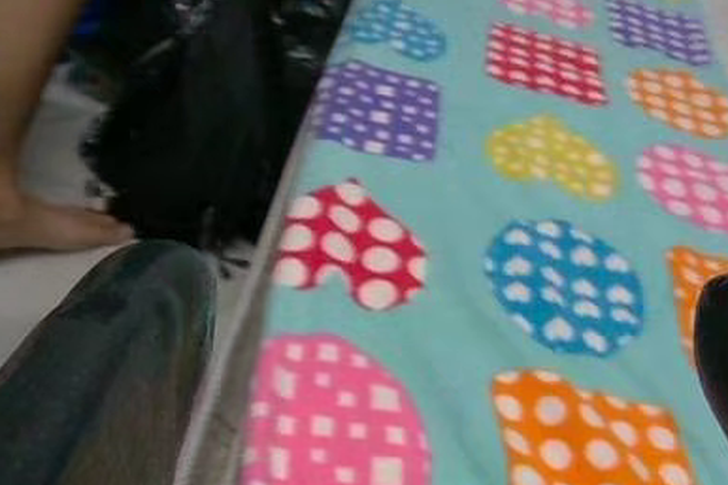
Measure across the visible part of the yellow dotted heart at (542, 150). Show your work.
True span ≈ 11.9 cm
Edges: (491, 137), (615, 169)
Apparent span = sqrt((615 - 491)^2 + (169 - 137)^2) = 128 px
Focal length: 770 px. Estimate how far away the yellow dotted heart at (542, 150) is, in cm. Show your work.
Depth = focal length * true span / apparent span = 770 * 11.9 / 128 = 71.6 cm
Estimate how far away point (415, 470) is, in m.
0.43
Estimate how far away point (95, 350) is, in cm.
7.1
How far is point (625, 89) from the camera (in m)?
0.83
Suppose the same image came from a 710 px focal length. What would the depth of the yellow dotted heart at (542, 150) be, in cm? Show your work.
Depth = focal length * true span / apparent span = 710 * 11.9 / 128 = 66.0 cm
